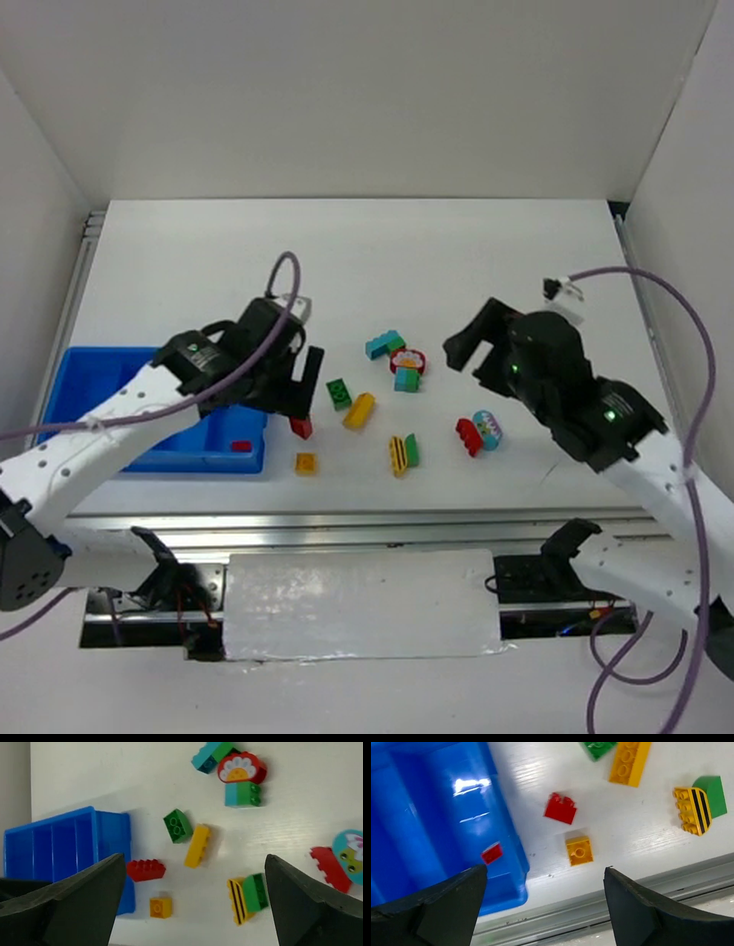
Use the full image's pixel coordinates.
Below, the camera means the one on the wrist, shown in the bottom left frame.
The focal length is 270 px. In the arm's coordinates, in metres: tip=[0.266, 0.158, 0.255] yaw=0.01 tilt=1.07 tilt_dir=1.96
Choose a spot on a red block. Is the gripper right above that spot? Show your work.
Red block: pixel (327, 867)
Spot straight below the gripper: (307, 854)
Gap right in the image ≈ 0.028 m
Gap up in the image ≈ -0.013 m
Image right, in the arm's axes = (cos(yaw), sin(yaw)) = (cos(0.01), sin(0.01)) = (1.000, 0.010)
Image up, in the arm's axes = (-sin(yaw), cos(yaw)) = (-0.010, 1.000)
Move = gap right × image right + gap up × image up = 0.028 × (1.000, 0.010) + (-0.013) × (-0.010, 1.000) = (0.028, -0.013) m
Goal = tip + move = (0.266, 0.158) + (0.028, -0.013) = (0.294, 0.145) m
Length of the move = √(0.028² + (-0.013)²) = 0.031 m
Lined up (within 0.02 m)? 0.031 ≥ 0.02, so no
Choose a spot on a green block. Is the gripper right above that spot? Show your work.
Green block: pixel (257, 891)
Spot straight below the gripper: (307, 854)
Gap right in the image ≈ -0.057 m
Gap up in the image ≈ -0.046 m
Image right, in the arm's axes = (cos(yaw), sin(yaw)) = (cos(0.01), sin(0.01)) = (1.000, 0.010)
Image up, in the arm's axes = (-sin(yaw), cos(yaw)) = (-0.010, 1.000)
Move = gap right × image right + gap up × image up = -0.057 × (1.000, 0.010) + (-0.046) × (-0.010, 1.000) = (-0.057, -0.047) m
Goal = tip + move = (0.266, 0.158) + (-0.057, -0.047) = (0.209, 0.111) m
Length of the move = √((-0.057)² + (-0.047)²) = 0.074 m
Lined up (within 0.02 m)? 0.074 ≥ 0.02, so no
